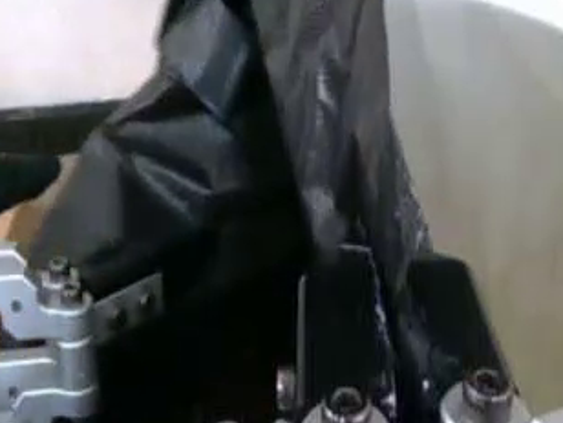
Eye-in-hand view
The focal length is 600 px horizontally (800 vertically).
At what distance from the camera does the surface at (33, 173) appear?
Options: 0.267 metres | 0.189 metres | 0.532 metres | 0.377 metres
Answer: 0.267 metres
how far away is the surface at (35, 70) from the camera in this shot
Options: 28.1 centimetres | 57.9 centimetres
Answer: 57.9 centimetres
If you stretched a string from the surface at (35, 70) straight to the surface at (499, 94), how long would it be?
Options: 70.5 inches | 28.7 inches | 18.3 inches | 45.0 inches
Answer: 18.3 inches
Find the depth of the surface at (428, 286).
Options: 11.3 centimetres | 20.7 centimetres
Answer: 11.3 centimetres
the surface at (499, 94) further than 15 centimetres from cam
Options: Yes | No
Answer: Yes
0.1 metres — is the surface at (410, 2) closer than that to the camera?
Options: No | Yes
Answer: No
